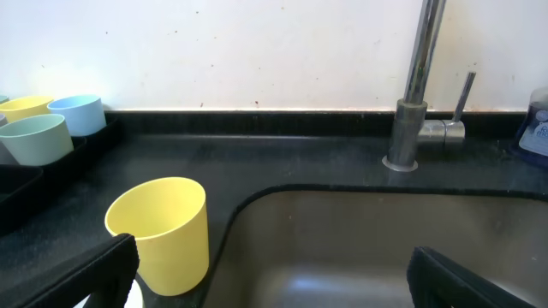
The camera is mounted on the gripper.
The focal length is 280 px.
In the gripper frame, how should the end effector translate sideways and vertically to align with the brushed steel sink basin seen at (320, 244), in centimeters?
You'd move 6.4 cm right and 22.5 cm down.
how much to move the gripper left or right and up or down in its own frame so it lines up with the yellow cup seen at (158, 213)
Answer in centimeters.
Move 10.8 cm left and 9.3 cm down.
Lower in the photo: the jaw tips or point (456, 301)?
In the photo, point (456, 301) appears lower than the jaw tips.
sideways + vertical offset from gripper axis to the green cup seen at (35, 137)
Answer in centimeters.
The gripper should go 30.8 cm left and 7.0 cm down.
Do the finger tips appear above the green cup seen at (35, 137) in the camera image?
No.
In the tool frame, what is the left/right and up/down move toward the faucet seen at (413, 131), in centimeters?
To line the gripper up with the faucet seen at (413, 131) in its own frame, it should move 17.9 cm right and 6.8 cm down.
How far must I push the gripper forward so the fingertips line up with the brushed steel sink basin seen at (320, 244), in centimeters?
Something like 22.6 cm.
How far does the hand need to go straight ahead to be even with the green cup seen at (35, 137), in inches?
9.8 in along the approach axis.
